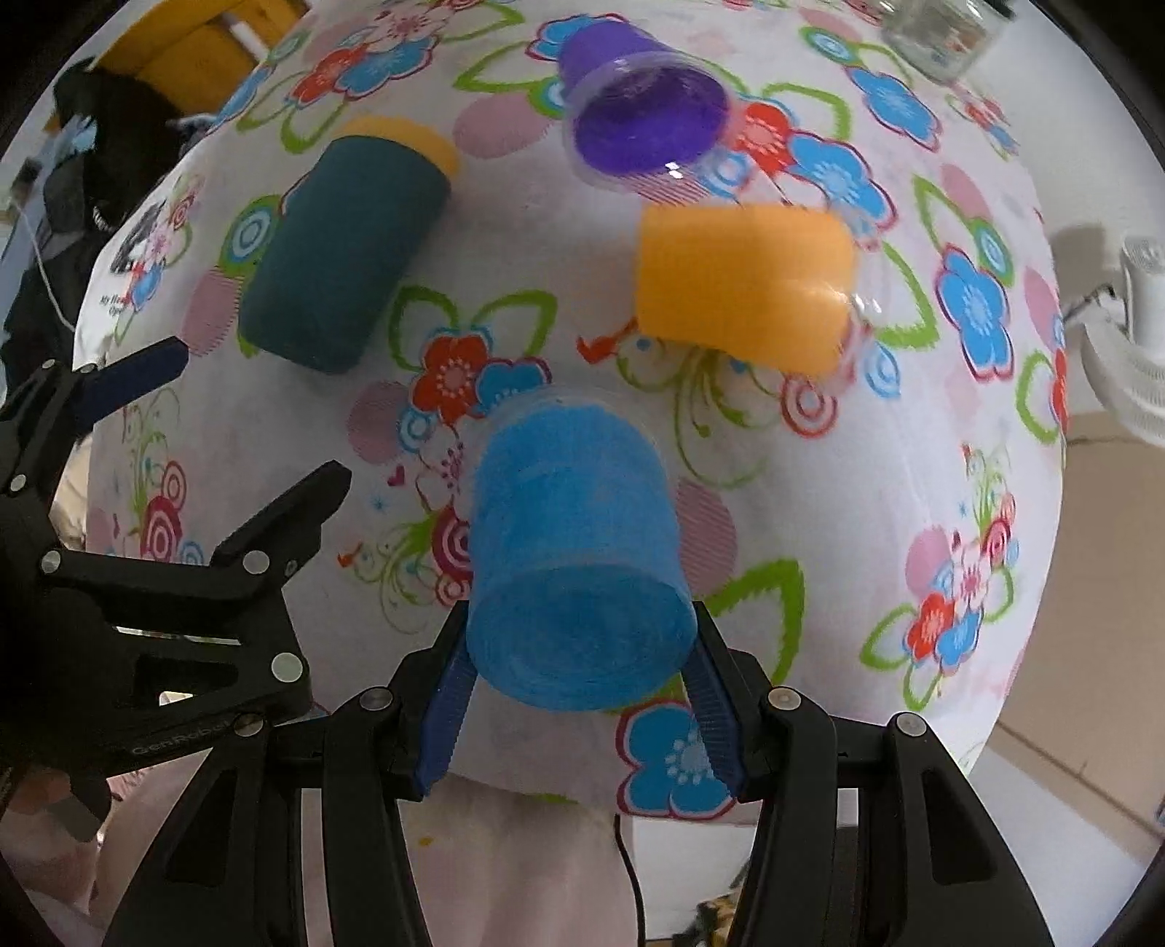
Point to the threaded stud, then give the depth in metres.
no threaded stud visible

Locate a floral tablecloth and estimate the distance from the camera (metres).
837,494, 0.179 m

